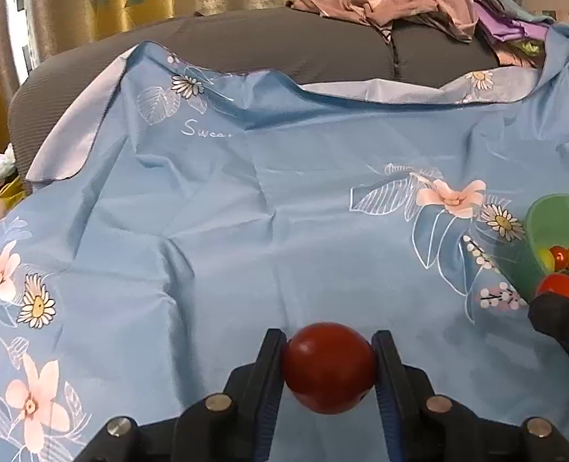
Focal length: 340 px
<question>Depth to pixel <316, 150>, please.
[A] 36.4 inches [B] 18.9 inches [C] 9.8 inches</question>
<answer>B</answer>
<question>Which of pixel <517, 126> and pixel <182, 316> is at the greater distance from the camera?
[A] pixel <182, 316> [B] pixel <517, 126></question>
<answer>B</answer>
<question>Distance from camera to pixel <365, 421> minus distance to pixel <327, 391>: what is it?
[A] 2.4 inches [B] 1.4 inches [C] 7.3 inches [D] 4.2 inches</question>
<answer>D</answer>
